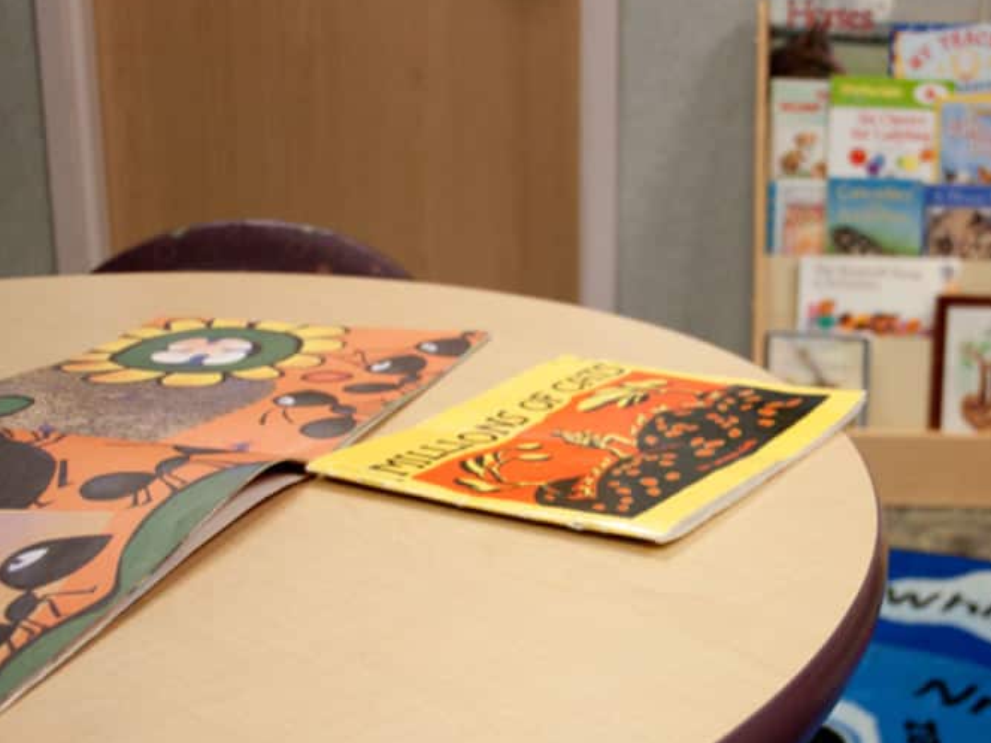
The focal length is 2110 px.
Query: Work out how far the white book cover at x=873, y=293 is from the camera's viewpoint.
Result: 10.8 ft
